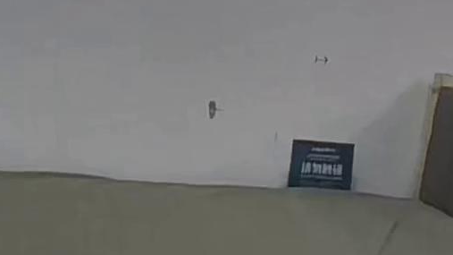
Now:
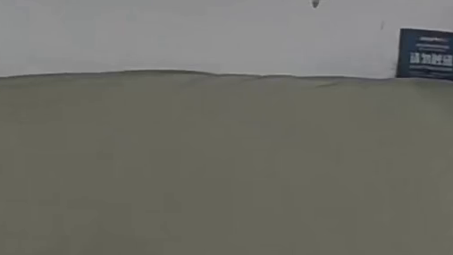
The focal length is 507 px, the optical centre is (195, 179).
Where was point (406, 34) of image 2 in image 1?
[298, 145]
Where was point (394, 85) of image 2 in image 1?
[284, 195]
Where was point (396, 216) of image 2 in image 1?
out of view
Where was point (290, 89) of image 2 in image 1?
[183, 197]
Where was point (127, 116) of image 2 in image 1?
[22, 219]
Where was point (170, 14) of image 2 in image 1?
[72, 118]
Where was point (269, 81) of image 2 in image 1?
[163, 189]
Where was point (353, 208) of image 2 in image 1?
out of view
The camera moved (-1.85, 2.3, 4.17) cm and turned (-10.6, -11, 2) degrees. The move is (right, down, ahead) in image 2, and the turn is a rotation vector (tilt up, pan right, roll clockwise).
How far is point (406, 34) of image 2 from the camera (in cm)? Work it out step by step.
In image 1: (298, 145)
Lens distortion: too large to triangulate
Depth by eye ≈ 116.4 cm
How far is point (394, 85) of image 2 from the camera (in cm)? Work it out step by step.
In image 1: (284, 195)
Lens distortion: too large to triangulate
Depth by eye ≈ 109.9 cm
